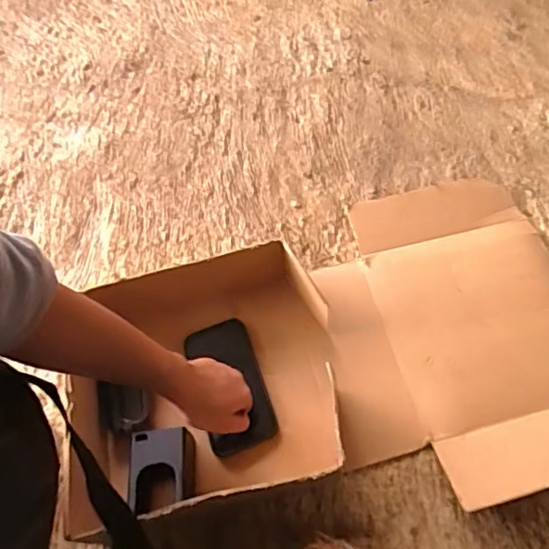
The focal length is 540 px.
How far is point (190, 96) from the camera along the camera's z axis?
35.79 inches

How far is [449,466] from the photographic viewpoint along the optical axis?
0.591 meters

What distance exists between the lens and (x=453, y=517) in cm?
59.1

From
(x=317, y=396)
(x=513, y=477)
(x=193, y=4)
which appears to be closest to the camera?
(x=513, y=477)

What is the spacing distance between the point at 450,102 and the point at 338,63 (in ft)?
0.699

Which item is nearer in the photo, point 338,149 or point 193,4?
point 338,149

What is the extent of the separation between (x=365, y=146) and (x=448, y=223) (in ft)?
0.604

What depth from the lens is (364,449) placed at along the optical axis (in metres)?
0.626

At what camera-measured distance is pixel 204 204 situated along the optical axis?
2.645ft

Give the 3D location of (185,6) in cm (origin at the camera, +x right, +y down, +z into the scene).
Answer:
(-18.1, -55.0, 104.9)

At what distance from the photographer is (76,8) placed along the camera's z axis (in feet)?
3.537

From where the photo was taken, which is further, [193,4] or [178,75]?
[193,4]

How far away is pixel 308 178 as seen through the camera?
810 mm

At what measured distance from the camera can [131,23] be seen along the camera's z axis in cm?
102.5

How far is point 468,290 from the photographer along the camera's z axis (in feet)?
2.236

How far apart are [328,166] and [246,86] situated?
0.230 metres

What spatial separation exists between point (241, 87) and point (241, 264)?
39.5 cm

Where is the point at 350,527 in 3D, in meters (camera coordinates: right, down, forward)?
(0.082, 0.263, 0.607)

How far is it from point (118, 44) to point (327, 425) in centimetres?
80.3

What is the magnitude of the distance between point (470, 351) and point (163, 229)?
1.483 feet

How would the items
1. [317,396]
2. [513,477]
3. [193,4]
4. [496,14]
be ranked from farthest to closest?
[193,4] > [496,14] > [317,396] > [513,477]

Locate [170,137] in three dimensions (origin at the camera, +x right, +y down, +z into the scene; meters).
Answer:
(-0.172, -0.230, 0.881)

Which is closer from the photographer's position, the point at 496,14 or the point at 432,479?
the point at 432,479
